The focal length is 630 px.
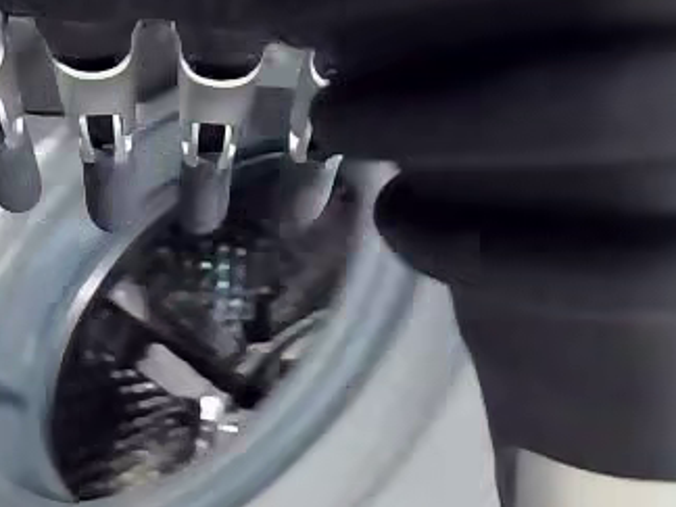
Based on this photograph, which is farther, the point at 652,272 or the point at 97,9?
the point at 97,9

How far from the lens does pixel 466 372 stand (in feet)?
0.75

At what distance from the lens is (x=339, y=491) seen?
23.1 cm

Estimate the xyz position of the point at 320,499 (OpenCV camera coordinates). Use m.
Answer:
(-0.008, 0.094, 0.233)

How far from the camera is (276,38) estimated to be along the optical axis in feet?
0.23

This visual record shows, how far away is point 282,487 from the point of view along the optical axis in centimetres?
24.6

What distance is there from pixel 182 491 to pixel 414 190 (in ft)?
0.81

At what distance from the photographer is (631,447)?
0.07m

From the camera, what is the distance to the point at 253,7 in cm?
6.6

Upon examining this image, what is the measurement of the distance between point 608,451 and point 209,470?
231 millimetres

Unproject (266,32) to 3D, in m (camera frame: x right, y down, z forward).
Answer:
(-0.008, -0.024, 0.069)

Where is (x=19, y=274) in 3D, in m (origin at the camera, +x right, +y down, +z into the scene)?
(-0.269, 0.017, 0.489)

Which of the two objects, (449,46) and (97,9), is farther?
(97,9)

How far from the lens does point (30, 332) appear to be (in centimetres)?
47.3

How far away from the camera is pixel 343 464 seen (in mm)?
236

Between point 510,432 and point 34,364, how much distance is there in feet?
1.54

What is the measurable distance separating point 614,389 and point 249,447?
222 mm

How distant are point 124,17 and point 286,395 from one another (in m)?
0.21

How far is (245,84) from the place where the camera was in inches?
4.82

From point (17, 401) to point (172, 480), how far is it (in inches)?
8.70

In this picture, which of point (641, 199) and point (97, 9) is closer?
point (641, 199)
